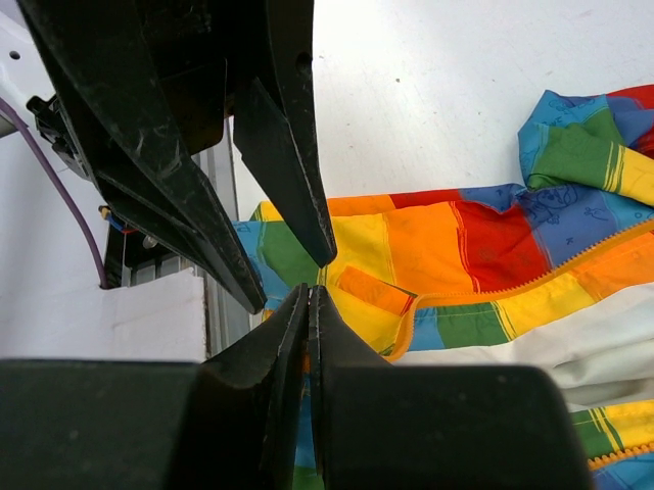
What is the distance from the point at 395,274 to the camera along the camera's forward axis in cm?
32.5

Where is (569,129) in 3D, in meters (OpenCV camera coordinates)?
(0.191, -0.096, 0.312)

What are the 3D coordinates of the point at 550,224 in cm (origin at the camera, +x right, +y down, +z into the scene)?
(16.7, -2.0, 29.8)

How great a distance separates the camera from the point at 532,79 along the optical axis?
399mm

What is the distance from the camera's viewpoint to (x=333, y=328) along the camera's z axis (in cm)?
10.1

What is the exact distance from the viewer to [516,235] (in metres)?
0.312

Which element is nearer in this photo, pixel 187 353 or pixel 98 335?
pixel 187 353

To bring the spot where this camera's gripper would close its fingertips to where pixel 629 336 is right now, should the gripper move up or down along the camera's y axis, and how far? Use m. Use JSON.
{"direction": "down", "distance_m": 0.035}

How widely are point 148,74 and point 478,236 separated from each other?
276 mm

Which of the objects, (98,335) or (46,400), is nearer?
(46,400)

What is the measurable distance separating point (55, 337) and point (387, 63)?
1.562 feet

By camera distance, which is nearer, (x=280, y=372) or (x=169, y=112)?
(x=280, y=372)

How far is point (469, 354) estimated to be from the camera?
0.263 meters

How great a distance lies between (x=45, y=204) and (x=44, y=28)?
54.2cm

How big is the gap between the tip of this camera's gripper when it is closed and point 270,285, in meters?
0.182

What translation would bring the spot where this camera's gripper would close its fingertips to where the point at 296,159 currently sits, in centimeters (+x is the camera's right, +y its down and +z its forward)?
(-0.5, -5.2, 0.5)

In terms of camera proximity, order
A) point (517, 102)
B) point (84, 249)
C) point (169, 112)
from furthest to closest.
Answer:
1. point (84, 249)
2. point (517, 102)
3. point (169, 112)

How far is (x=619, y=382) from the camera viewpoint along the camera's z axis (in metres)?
0.246

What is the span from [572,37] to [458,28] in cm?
12.2

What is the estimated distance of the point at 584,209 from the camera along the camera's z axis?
0.950ft

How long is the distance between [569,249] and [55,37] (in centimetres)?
31.2

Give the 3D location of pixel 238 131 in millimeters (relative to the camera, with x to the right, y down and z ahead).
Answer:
(-40, -55, 182)

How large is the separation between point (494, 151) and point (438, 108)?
81mm

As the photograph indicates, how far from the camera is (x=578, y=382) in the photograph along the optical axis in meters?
0.243

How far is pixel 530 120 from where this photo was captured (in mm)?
345

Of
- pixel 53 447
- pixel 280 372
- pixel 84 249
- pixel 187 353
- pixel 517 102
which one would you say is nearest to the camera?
pixel 53 447

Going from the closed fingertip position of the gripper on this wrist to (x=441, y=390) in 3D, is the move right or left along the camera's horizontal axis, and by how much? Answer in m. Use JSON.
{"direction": "right", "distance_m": 0.016}
